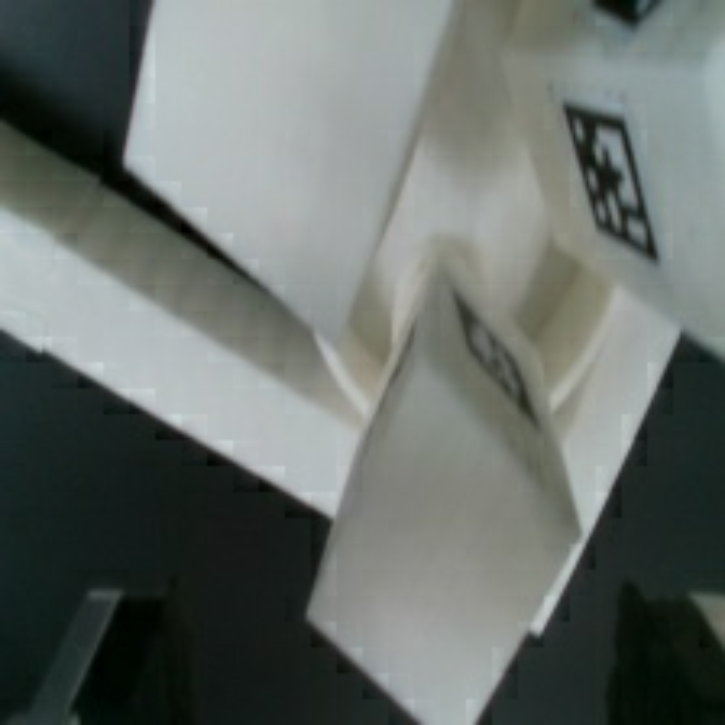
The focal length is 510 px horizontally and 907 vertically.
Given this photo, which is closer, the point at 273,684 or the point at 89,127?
the point at 89,127

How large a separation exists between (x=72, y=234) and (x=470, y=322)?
10.9cm

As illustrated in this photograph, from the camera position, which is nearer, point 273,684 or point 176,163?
point 176,163

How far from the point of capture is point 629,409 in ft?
0.521

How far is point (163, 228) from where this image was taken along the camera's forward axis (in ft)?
0.544

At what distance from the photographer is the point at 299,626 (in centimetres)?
21.4

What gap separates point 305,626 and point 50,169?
0.435 ft

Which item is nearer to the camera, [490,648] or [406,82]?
[406,82]

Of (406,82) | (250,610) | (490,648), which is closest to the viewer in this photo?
(406,82)

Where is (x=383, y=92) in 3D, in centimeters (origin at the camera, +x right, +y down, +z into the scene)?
(0.2, -2.1, 7.1)

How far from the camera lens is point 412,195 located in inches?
6.32

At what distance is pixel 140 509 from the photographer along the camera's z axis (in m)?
0.196

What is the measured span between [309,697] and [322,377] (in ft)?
0.339

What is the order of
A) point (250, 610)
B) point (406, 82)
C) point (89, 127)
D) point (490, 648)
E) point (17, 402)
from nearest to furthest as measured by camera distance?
1. point (406, 82)
2. point (490, 648)
3. point (89, 127)
4. point (17, 402)
5. point (250, 610)

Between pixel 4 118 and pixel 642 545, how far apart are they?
246 millimetres

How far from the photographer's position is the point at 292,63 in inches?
2.73

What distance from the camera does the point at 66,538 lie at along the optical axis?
198mm

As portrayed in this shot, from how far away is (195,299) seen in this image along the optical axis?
15.2 cm

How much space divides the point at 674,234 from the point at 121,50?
14.8cm

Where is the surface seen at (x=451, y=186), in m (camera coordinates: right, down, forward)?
(0.026, -0.030, 0.161)

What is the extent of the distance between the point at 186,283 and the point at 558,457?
0.109m

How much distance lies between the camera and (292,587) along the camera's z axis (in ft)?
0.685

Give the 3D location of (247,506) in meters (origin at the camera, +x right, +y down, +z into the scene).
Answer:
(-0.046, 0.033, 0.198)
